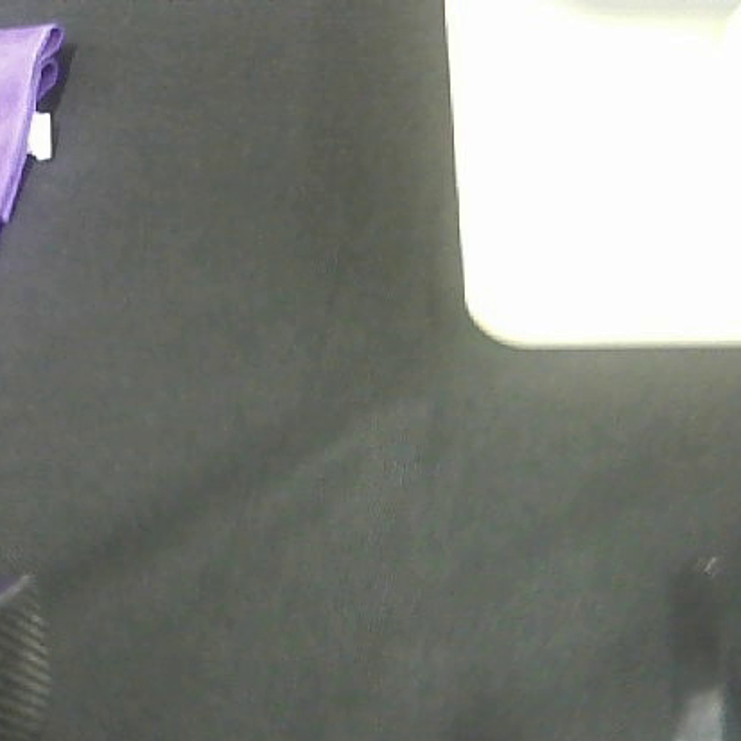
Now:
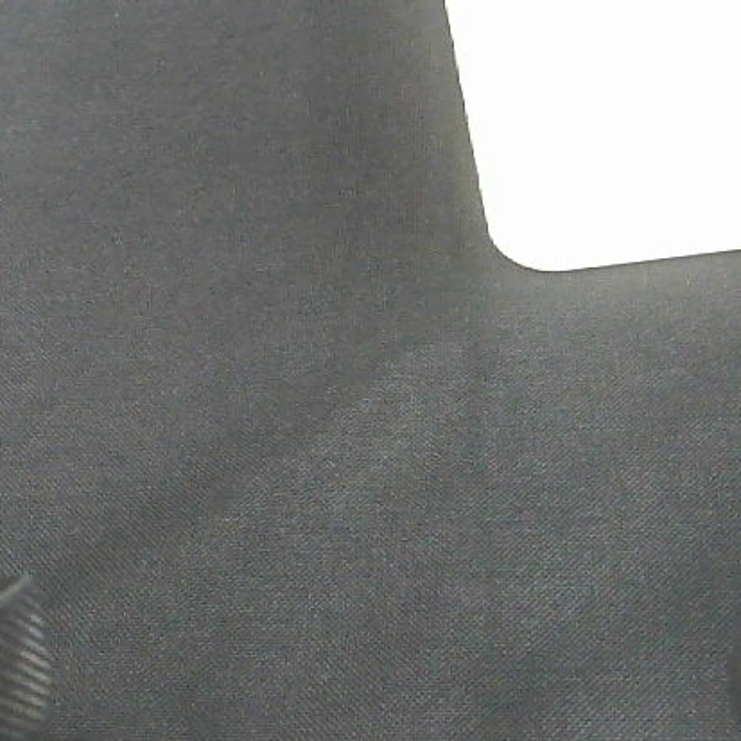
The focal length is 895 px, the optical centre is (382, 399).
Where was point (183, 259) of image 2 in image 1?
[168, 287]
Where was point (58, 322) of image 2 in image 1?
[39, 337]
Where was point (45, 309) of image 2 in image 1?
[28, 323]
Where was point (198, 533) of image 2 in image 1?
[157, 569]
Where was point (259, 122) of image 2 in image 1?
[255, 154]
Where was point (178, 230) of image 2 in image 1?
[166, 257]
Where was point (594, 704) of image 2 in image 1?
out of view
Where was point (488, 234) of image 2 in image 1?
[464, 300]
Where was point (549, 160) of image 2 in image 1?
[529, 236]
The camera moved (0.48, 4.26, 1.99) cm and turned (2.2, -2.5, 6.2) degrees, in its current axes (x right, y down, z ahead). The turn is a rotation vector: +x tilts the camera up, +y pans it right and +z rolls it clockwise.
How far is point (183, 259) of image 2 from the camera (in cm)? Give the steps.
Same point in image 1: (168, 287)
Lens distortion: small
Without the rotation = (168, 287) rotated by (-2.2, 2.5, -6.2) degrees = (201, 344)
Parallax in y = 344 - 259 = 85 px
Pixels from centre = 344 - 399 = -55 px
Depth = (focal length * move down - pixels from centre * move ahead) / parallax = (895 * 4.26 - (-55) * 1.99) / 85 = (3812.7 - (-109.45)) / 85 = 3922.15 / 85 = 46.1 cm
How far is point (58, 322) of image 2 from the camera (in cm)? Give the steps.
Same point in image 1: (39, 337)
Lens distortion: small
Without the rotation = (39, 337) rotated by (-2.2, 2.5, -6.2) degrees = (81, 407)
Parallax in y = 407 - 322 = 85 px
Pixels from centre = 407 - 399 = 8 px
Depth = (focal length * move down - pixels from centre * move ahead) / parallax = (895 * 4.26 - 8 * 1.99) / 85 = (3812.7 - 15.92) / 85 = 3796.78 / 85 = 44.7 cm
